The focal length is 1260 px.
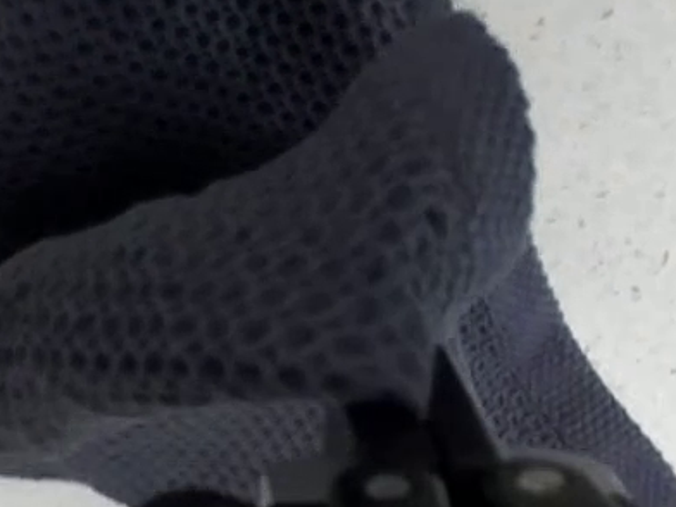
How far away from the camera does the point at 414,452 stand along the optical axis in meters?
0.133

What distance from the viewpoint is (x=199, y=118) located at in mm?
260

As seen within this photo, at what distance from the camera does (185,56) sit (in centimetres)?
25.2

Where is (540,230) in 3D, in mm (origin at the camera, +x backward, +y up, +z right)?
(-333, 6, 51)

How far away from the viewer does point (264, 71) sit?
25.8cm

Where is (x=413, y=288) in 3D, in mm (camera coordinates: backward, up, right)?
(-153, -4, 9)

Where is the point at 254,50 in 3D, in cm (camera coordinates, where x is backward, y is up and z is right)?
(-25.5, 4.1, -1.7)

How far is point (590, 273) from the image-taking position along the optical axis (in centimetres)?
34.4

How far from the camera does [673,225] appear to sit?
0.340 m

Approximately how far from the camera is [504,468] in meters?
0.132

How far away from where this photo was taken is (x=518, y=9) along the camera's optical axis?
296 millimetres

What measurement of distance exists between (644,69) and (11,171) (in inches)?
5.97

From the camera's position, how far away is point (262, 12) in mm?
252
